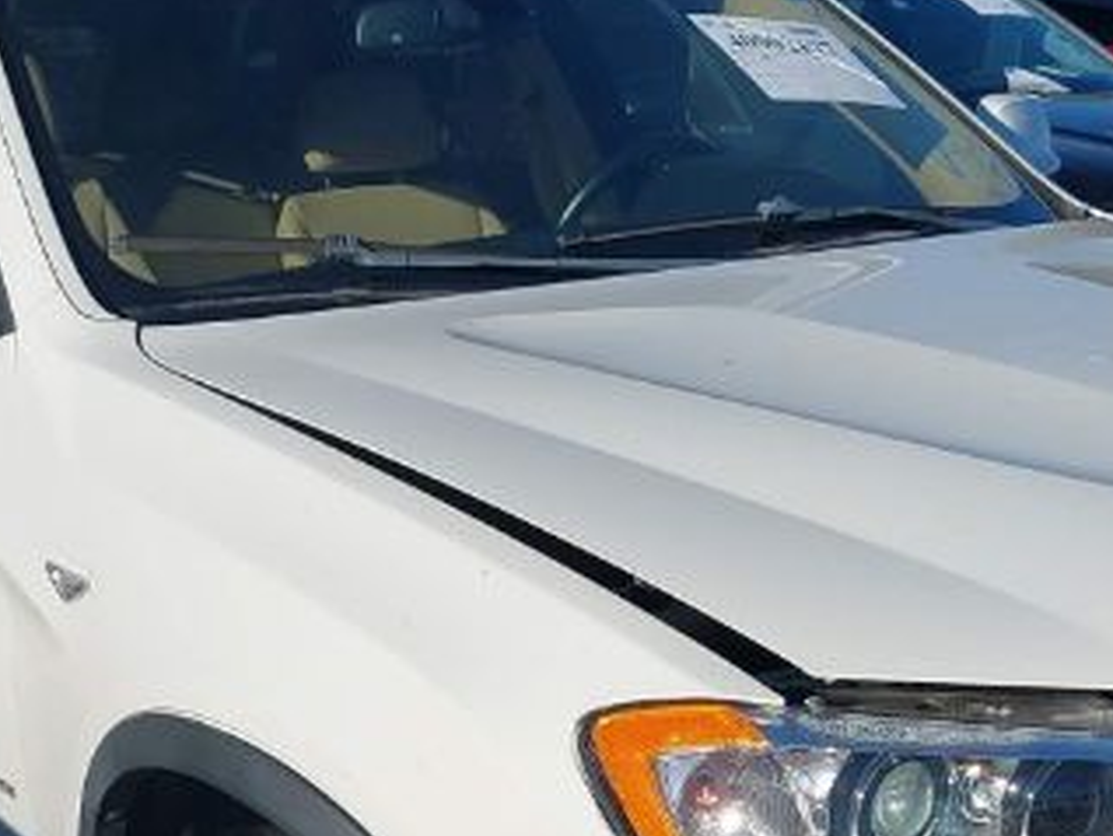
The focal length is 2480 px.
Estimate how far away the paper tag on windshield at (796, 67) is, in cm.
396.1
